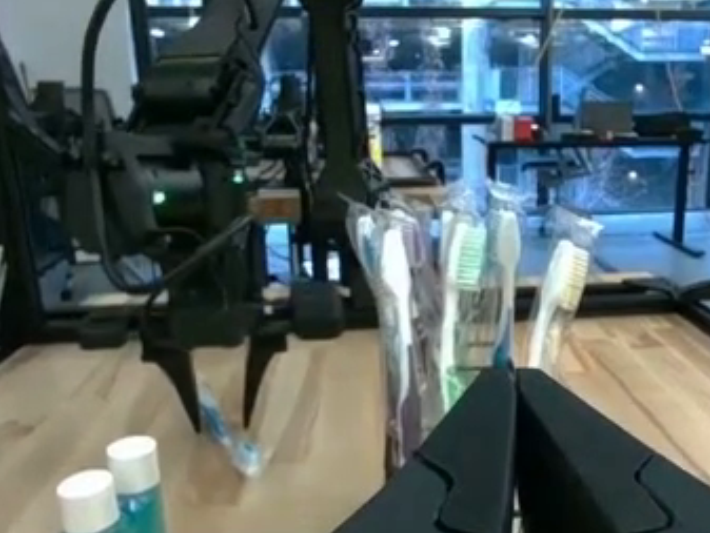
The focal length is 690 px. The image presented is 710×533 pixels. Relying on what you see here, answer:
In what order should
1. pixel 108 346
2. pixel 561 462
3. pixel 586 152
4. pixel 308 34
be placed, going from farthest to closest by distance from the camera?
pixel 586 152 > pixel 108 346 > pixel 308 34 > pixel 561 462

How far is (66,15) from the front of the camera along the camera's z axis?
12.031ft

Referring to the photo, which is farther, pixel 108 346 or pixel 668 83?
pixel 668 83

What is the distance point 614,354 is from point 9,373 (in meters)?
0.572

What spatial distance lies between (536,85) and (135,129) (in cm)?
409.3

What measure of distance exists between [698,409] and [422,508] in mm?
541

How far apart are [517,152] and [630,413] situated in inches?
142.97

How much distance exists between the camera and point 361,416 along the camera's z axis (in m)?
0.555

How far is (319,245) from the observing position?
75.9 centimetres

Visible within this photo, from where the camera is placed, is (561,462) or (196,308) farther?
(196,308)

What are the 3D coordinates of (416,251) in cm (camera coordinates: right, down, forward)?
(2.9, -0.7, 32.1)

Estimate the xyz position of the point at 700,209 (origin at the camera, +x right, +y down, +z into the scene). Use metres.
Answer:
(2.349, -0.393, 4.403)

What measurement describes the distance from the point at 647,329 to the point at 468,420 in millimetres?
692

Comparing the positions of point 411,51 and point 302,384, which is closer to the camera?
point 302,384

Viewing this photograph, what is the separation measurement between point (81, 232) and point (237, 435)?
0.612 ft

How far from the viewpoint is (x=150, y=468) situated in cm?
34.6

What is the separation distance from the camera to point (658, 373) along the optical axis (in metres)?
0.594

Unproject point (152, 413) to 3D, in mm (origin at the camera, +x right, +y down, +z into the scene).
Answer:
(-162, 121, 586)

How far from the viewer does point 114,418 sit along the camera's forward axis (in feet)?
1.912

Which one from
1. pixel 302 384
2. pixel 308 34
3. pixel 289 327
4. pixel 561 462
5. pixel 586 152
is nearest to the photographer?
pixel 561 462

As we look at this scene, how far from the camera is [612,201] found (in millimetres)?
4160

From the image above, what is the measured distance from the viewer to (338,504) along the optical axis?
0.438 m

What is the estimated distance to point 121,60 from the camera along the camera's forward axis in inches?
143.10
